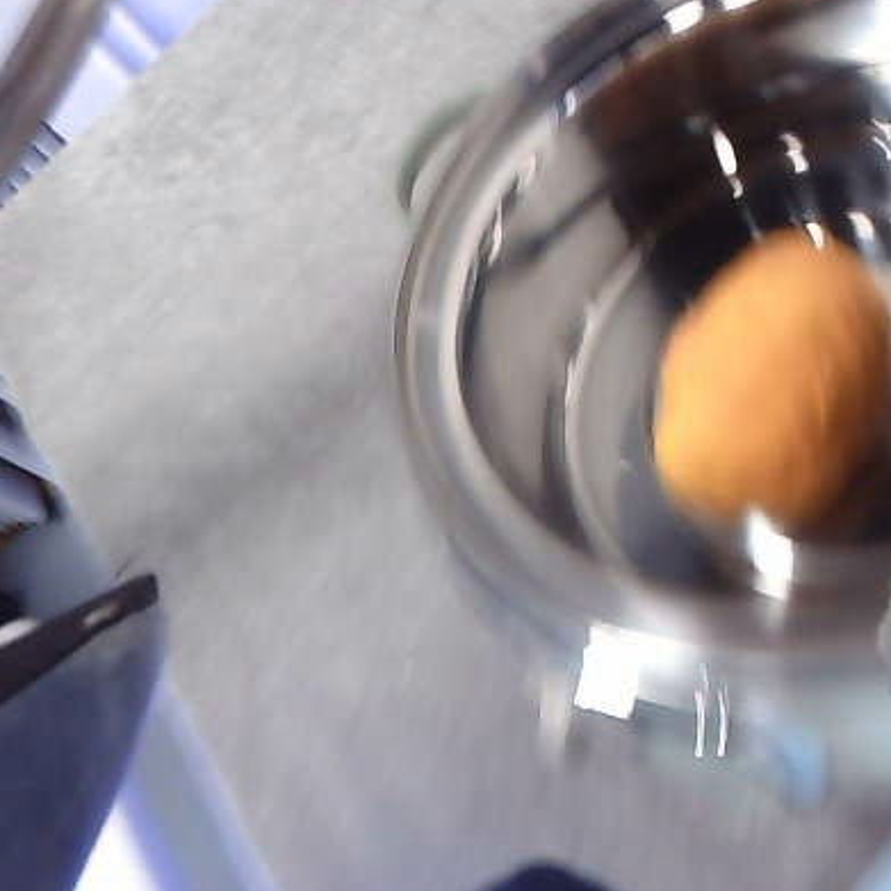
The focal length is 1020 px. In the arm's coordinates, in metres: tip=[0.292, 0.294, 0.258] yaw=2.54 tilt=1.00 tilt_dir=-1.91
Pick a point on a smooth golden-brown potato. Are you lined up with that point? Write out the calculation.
Smooth golden-brown potato: pixel (775, 390)
Spot straight below the gripper: (800, 887)
Error right in the image ≈ 0.024 m, ignoring height (the point only appears left of the landing spot because of the viewpoint)
Error up in the image ≈ 0.108 m
Image right, in the arm's axes = (cos(yaw), sin(yaw)) = (cos(2.54), sin(2.54)) = (-0.824, 0.566)
Image up, in the arm's axes = (-sin(yaw), cos(yaw)) = (-0.566, -0.824)
Move = error right × image right + error up × image up = 0.024 × (-0.824, 0.566) + 0.108 × (-0.566, -0.824) = (-0.081, -0.075) m
Goal = tip + move = (0.292, 0.294) + (-0.081, -0.075) = (0.211, 0.219) m
Length of the move = √((-0.081)² + (-0.075)²) = 0.110 m
Lined up (within 0.02 m)? 0.110 ≥ 0.02, so no
